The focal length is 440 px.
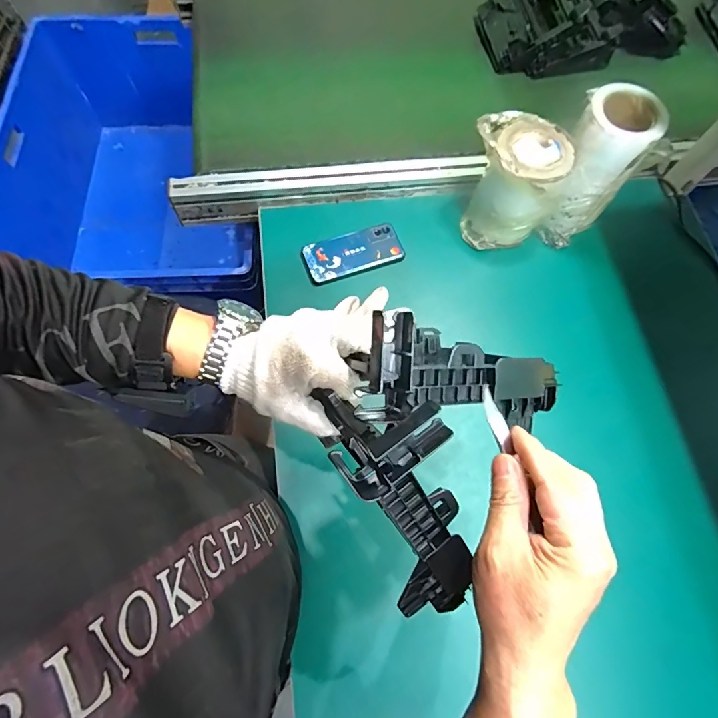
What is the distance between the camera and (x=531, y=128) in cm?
66.0

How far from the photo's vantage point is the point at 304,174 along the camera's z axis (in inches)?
29.42

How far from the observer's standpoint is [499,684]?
24.3 cm

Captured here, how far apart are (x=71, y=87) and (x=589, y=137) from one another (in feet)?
4.528

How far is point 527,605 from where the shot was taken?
239mm

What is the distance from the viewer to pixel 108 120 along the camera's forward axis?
132.5 centimetres

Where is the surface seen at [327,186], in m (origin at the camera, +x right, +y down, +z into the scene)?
(-0.055, -0.299, 0.753)

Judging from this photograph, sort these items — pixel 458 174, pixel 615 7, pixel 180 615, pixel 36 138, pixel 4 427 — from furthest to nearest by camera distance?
pixel 36 138, pixel 615 7, pixel 458 174, pixel 180 615, pixel 4 427

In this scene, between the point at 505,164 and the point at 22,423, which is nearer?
the point at 22,423

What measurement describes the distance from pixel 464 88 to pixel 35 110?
103.3 centimetres

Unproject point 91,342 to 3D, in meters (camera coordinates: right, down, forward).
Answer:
(-0.210, -0.013, 0.341)

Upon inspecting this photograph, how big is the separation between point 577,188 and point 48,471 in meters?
0.746

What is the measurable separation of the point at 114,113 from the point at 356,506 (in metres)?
1.401

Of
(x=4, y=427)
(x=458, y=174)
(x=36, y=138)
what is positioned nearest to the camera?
(x=4, y=427)

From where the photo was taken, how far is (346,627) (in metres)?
0.538

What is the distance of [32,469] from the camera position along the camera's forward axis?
181 millimetres

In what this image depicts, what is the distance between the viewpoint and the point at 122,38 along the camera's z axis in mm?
1156

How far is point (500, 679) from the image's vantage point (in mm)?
244

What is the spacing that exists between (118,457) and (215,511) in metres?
0.095

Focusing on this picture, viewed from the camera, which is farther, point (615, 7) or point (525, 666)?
point (615, 7)

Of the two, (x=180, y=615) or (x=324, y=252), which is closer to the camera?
(x=180, y=615)

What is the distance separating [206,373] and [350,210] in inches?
20.07

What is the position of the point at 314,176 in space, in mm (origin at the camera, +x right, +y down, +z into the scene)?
(-76, -315, 751)
